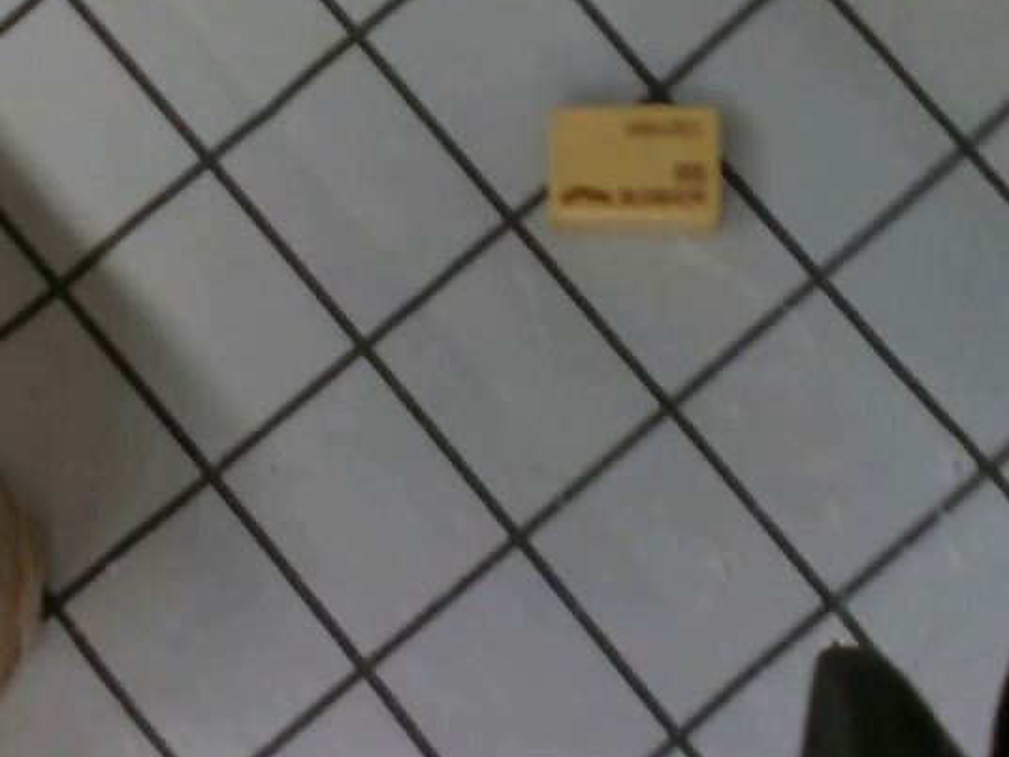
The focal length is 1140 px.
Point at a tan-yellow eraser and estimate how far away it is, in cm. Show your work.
Pixel: (633, 166)
Edges: (550, 168), (720, 168)
Span in pixels = 720 - 550 = 170 px
Physical span ≈ 3.8 cm
Depth = focal length · physical span / span in pixels = 1140 · 3.8 / 170 = 25.5 cm
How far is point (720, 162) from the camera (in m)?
0.26
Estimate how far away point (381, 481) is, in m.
0.26
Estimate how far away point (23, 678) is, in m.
0.26
